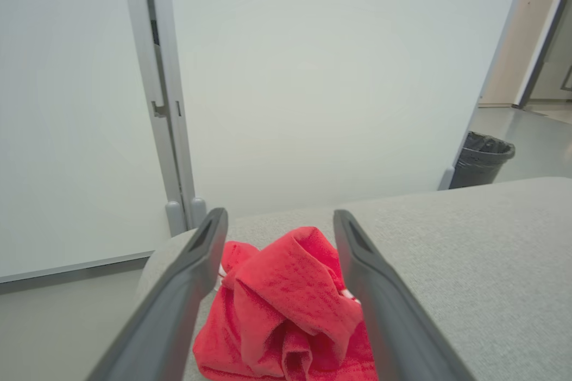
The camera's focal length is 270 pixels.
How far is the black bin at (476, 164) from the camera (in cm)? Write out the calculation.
Actual size ≈ 14.8 cm
Endpoints: (458, 158), (497, 172)
Size in the image = √((497 - 458)² + (172 - 158)²) = 41 px
Depth = focal length · actual size / size in the image = 270 · 14.8 / 41 = 97.5 cm
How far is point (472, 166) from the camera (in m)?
1.006
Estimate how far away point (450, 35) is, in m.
0.760
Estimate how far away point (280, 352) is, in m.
0.217
